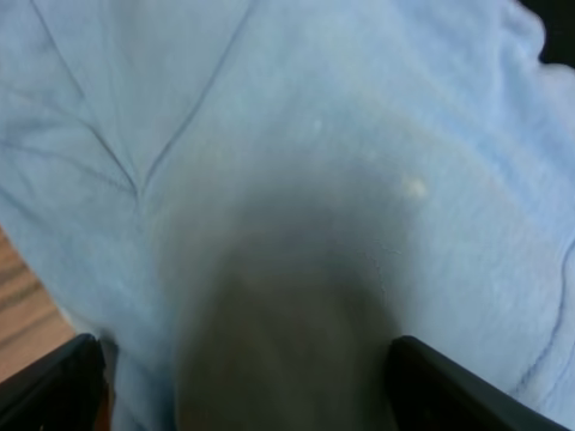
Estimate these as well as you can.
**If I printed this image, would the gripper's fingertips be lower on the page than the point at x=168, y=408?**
No

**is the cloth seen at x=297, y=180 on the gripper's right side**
Yes

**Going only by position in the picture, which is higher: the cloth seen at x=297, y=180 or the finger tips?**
The cloth seen at x=297, y=180

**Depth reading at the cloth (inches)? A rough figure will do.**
4 inches

